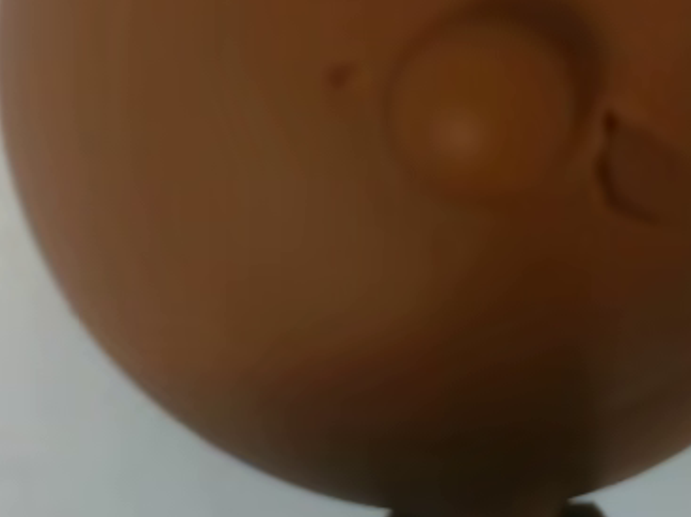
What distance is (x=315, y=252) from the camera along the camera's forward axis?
12.4 cm

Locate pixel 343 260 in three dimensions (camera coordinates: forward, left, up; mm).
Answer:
(124, 0, 0)

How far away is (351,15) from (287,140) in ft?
0.05

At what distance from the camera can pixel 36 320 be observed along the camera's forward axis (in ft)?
0.53

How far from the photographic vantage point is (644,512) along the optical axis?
172 mm

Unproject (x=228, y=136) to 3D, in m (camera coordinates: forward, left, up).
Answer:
(0.125, 0.013, 0.013)

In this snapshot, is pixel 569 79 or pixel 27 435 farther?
pixel 27 435

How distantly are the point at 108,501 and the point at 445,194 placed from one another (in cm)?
7.9

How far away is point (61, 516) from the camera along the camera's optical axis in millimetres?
171

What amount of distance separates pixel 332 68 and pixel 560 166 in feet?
0.09

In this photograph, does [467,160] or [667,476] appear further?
[667,476]

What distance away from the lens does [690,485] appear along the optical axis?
0.559ft

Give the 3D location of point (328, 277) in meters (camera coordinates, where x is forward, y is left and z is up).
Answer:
(0.124, 0.002, -0.002)

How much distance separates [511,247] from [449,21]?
0.03m

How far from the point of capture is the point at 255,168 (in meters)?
0.12

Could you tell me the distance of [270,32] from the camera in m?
0.12

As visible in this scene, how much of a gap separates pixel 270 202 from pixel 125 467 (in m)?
0.06

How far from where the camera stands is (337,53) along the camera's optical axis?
0.12m

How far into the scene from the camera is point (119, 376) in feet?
0.54

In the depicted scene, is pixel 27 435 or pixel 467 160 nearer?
pixel 467 160

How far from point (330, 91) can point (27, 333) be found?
6.5 centimetres
